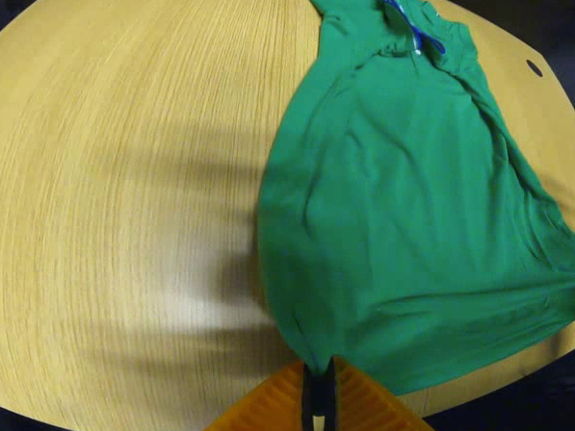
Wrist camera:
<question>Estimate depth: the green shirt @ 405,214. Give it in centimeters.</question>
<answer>24.4</answer>
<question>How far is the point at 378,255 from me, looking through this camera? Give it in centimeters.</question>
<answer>22.8</answer>
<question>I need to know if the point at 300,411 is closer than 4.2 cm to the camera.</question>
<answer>no</answer>
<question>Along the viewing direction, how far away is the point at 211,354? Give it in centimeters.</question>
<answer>18.9</answer>
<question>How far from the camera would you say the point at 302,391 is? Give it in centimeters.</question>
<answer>10.5</answer>
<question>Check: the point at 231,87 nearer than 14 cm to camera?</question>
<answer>no</answer>
